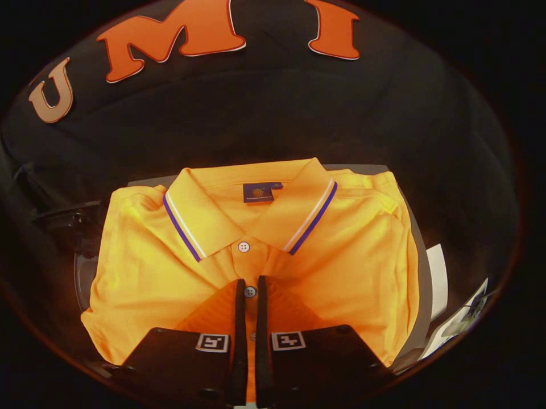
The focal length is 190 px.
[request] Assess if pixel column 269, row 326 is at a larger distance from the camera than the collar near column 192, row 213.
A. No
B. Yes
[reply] A
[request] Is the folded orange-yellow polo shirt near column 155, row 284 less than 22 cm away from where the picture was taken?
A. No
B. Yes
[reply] B
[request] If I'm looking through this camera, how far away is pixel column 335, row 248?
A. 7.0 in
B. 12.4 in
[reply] A
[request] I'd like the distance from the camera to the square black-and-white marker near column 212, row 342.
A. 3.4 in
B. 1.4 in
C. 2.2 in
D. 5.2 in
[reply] C
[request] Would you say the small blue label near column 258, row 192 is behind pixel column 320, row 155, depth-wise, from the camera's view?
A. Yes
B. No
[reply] B
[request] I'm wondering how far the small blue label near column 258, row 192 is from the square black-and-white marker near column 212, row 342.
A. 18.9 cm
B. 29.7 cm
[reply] A
